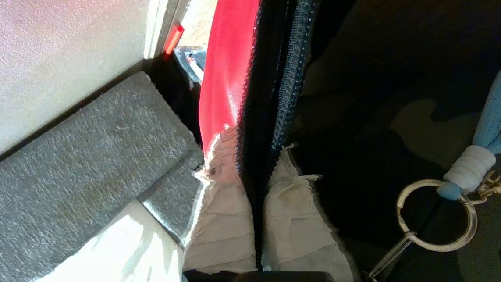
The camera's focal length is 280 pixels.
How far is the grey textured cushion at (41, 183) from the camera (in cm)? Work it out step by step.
Real size ≈ 26.4 cm
Edges: (19, 150), (82, 244)
Size in the image = √((82 − 19)² + (244 − 150)²) = 113 px
Depth = focal length × real size / size in the image = 280 × 26.4 / 113 = 65.4 cm
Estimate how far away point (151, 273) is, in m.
0.766
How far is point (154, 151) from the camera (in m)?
0.717
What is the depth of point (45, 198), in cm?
64.5
